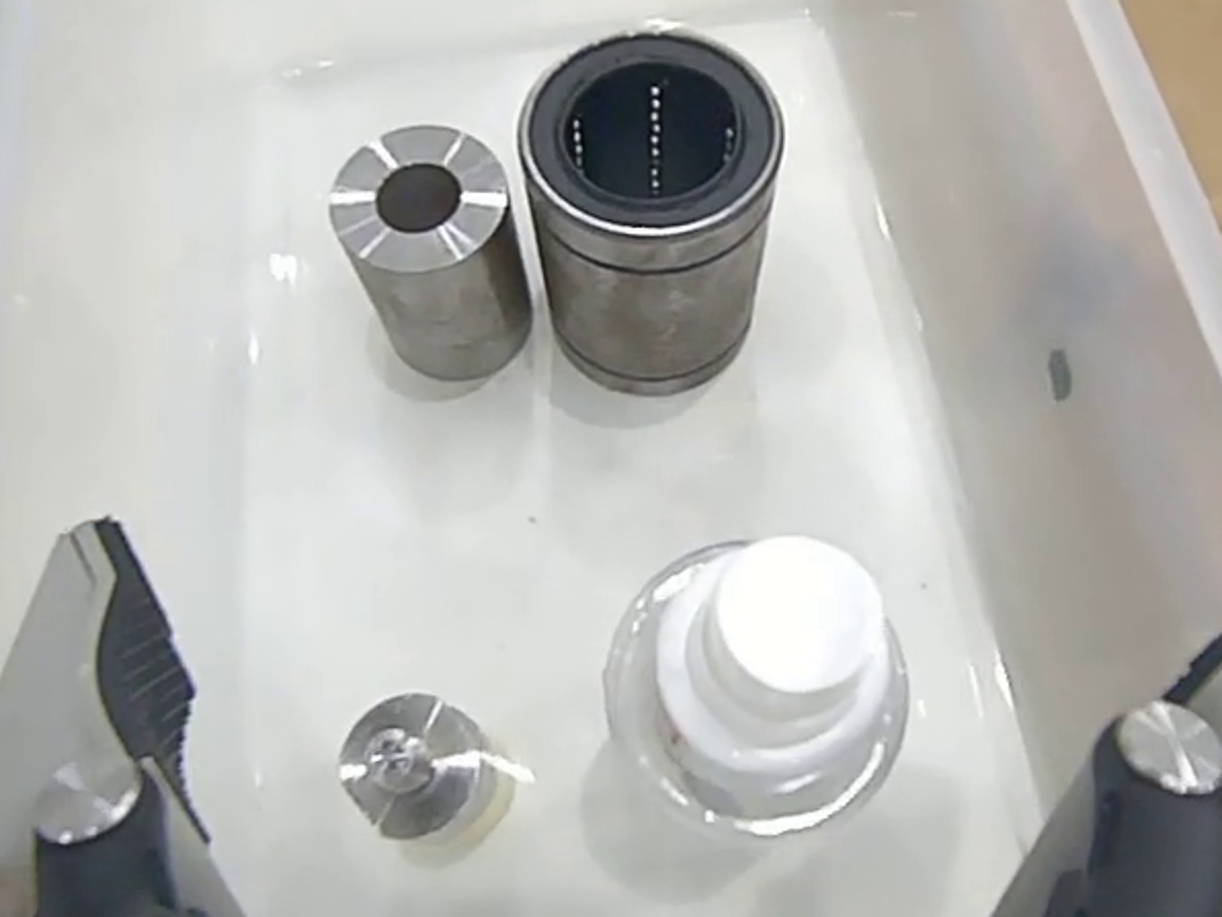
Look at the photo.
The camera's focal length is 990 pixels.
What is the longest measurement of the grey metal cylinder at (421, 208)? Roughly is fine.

2 inches end to end.

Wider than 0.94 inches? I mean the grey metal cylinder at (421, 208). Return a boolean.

true

